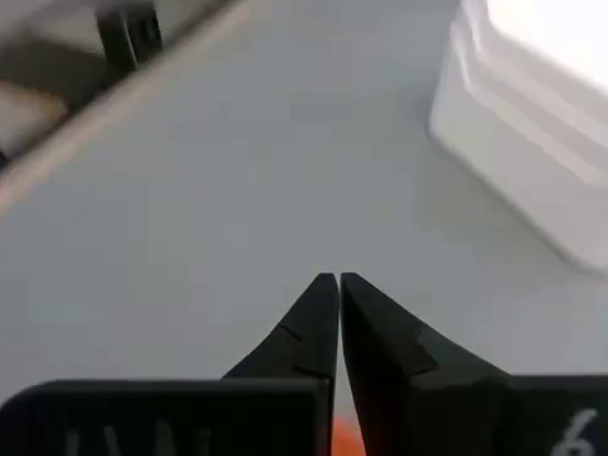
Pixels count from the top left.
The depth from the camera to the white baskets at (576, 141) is 23 centimeters.
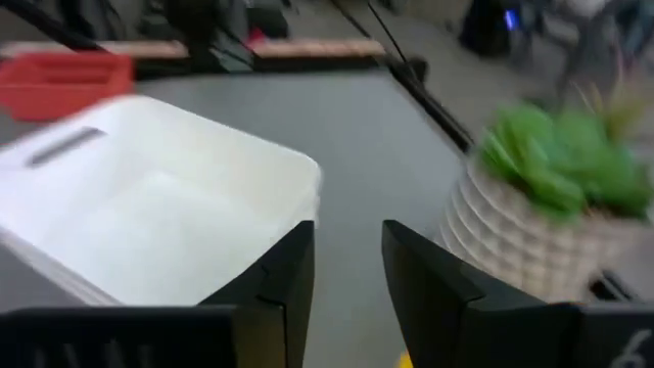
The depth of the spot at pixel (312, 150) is 45 centimeters.
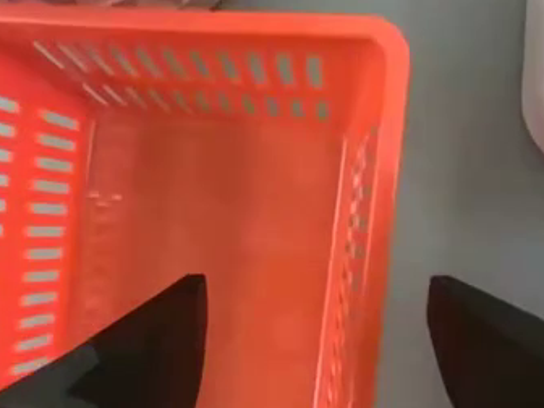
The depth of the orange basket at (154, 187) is 17 centimeters.
